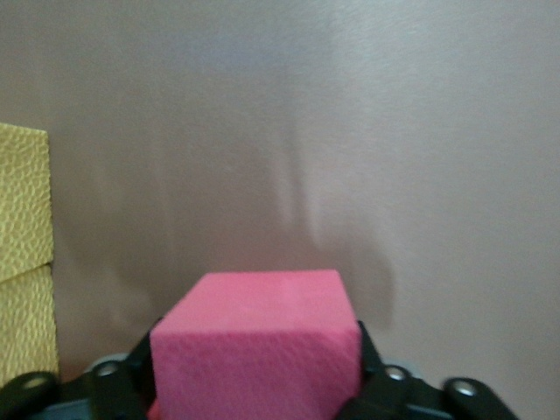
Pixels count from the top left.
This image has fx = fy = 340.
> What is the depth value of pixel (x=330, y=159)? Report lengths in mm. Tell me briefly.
It's roughly 145 mm from the lens.
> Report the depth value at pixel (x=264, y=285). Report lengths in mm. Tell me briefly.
Roughly 138 mm from the viewpoint.
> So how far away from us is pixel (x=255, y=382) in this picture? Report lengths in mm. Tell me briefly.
Around 102 mm.
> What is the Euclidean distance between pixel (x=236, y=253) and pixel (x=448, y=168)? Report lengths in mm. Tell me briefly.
I'd say 99 mm.
